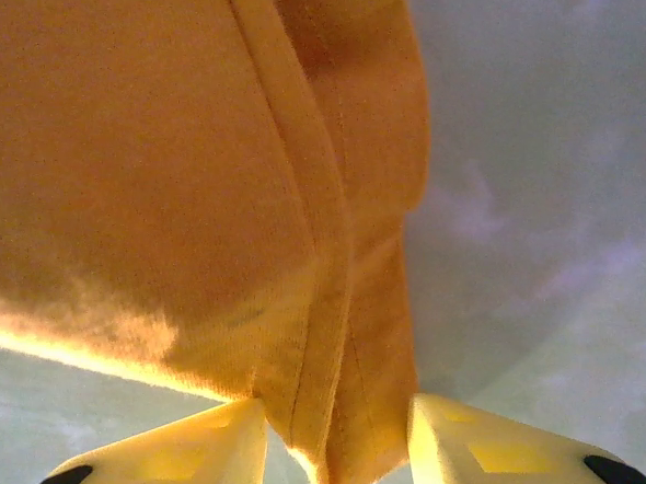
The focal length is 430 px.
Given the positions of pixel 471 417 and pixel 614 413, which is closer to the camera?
pixel 471 417

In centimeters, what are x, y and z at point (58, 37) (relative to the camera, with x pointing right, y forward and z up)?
(-4.7, 7.6, 3.6)

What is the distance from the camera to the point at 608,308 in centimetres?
9.5

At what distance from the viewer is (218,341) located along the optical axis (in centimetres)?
8.6

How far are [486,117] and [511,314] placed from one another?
0.144ft

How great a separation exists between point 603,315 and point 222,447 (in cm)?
8.6

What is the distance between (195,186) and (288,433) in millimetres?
57

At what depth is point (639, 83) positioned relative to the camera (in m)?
0.081

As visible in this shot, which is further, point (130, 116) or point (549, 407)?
point (549, 407)

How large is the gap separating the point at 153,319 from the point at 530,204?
0.261ft

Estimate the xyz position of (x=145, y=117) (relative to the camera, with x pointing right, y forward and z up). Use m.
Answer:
(-0.033, 0.080, 0.023)

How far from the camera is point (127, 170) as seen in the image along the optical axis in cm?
8.1

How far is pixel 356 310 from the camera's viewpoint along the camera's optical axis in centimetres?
9.1

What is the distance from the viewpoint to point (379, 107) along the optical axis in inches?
3.21

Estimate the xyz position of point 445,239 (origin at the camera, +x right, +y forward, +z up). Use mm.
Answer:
(26, 91, 1)

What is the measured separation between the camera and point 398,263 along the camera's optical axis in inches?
3.58

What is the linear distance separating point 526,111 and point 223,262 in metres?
0.066

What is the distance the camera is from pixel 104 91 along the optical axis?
7.9cm

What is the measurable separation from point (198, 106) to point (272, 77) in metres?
0.015

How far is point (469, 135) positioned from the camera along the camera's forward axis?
0.084 m

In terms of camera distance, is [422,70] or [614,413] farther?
[614,413]
